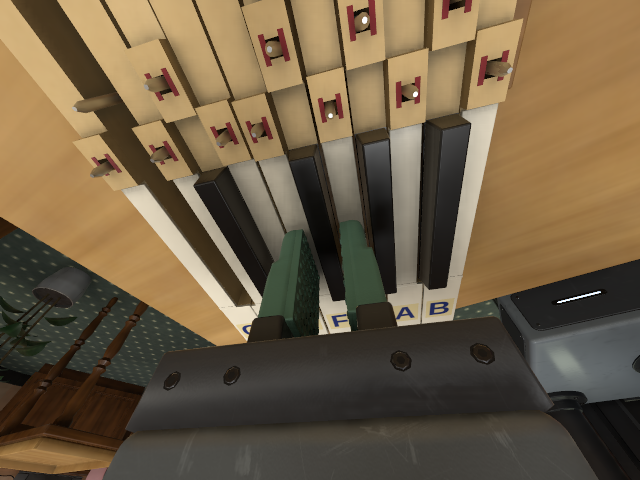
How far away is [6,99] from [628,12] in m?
0.332

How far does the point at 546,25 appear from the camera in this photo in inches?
4.61

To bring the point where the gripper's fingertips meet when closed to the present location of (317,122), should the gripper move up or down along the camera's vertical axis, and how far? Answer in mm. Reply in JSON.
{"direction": "up", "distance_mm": 51}

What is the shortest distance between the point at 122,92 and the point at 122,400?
3.378 m

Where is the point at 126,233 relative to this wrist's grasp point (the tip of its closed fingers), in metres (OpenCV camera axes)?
(-0.168, -0.012, 0.071)

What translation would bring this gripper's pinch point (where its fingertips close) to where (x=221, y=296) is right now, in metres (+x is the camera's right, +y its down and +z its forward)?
(-0.071, 0.031, 0.030)

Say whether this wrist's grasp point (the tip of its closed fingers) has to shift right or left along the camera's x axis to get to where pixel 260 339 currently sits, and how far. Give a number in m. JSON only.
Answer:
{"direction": "left", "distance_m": 0.023}

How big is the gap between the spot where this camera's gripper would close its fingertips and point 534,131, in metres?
0.149

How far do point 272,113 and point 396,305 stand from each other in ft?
0.457

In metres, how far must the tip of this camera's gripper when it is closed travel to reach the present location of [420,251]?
0.052

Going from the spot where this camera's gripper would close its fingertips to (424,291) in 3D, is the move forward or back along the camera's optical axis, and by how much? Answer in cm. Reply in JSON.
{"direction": "forward", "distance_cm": 2.5}

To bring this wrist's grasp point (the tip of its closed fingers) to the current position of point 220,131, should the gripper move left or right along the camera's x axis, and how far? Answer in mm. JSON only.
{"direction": "left", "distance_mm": 44}

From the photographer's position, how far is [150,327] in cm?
182.3

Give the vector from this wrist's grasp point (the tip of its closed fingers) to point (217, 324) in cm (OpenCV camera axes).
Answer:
(-12.9, 9.5, 15.8)

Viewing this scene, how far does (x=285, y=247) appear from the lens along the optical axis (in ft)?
0.364

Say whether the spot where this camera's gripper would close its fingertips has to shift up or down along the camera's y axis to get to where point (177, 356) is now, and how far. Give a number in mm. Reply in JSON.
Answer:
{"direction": "down", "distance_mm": 28}

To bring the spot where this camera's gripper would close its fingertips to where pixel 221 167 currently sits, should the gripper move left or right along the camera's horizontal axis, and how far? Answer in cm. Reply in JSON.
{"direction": "left", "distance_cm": 4.8}

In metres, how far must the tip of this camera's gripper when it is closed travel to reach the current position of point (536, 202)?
0.168

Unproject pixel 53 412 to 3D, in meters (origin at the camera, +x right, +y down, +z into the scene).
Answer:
(-2.284, 1.479, 2.052)

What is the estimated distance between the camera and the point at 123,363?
2222 mm
